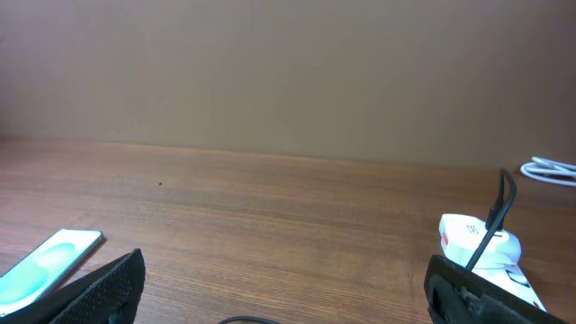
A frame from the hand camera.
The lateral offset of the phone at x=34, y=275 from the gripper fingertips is 0.289 metres left.
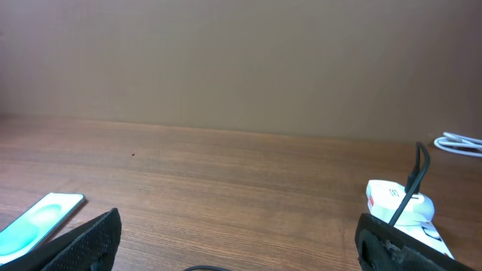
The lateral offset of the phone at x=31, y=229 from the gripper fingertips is 0.290 metres left.
